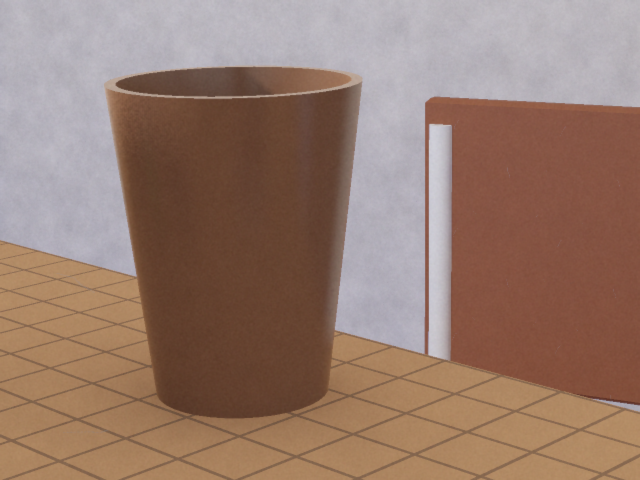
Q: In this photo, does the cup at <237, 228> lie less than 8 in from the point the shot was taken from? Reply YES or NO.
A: NO
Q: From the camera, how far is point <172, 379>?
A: 15.3 in
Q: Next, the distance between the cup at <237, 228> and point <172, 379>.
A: 2.0 in
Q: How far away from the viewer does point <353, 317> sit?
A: 102.9 in
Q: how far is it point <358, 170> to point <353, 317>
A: 10.6 in
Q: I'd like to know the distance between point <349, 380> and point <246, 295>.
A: 2.2 in
